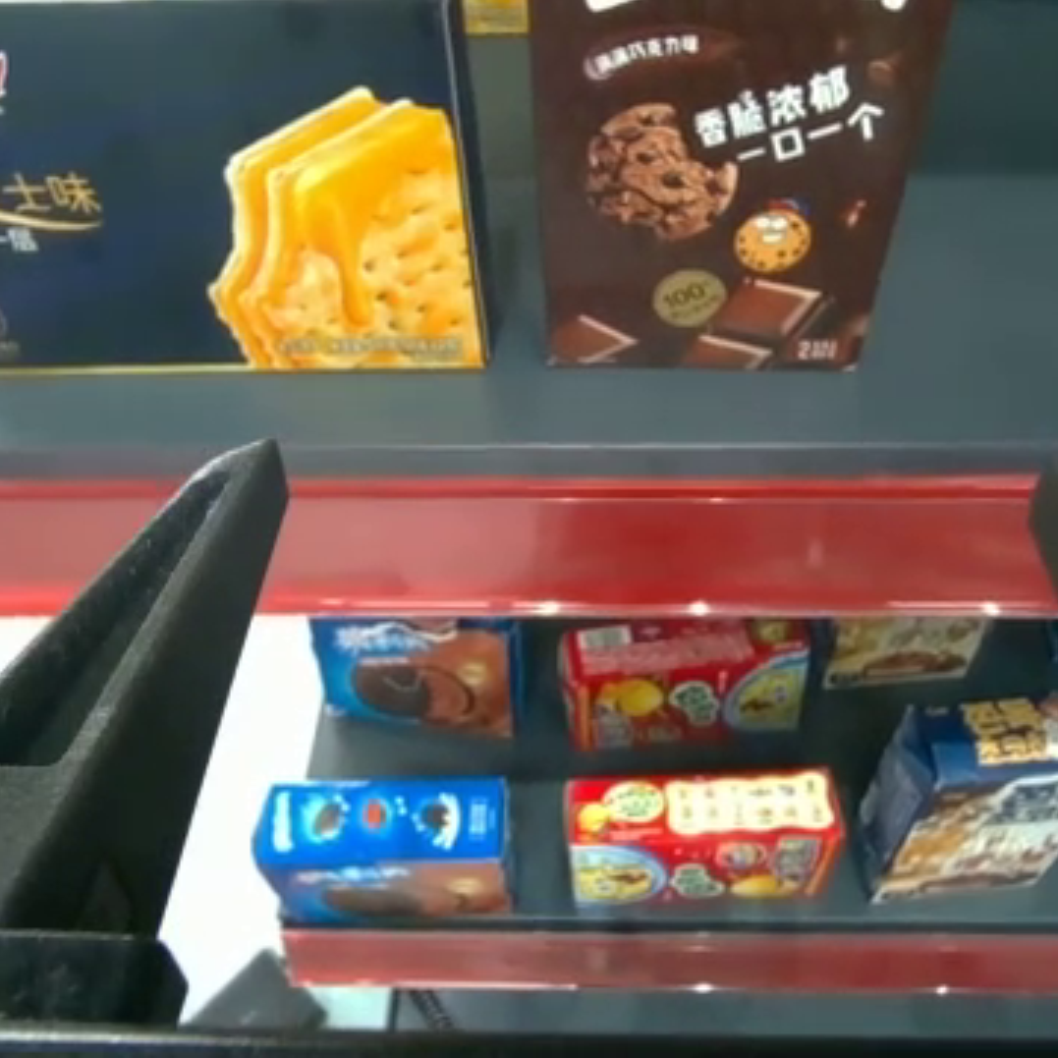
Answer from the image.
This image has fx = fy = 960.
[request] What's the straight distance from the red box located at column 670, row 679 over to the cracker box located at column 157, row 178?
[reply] 43.6 cm
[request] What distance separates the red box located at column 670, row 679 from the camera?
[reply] 60.9 cm
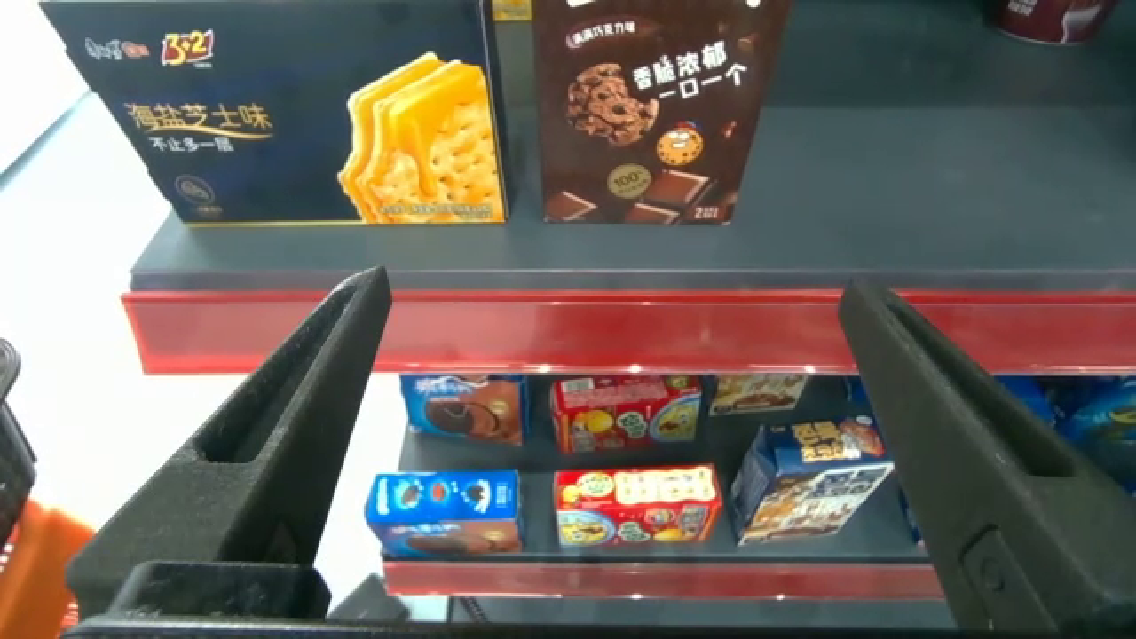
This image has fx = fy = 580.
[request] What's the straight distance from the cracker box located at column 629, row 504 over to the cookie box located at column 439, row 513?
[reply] 17.6 cm
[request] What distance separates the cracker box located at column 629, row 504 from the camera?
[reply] 53.5 cm
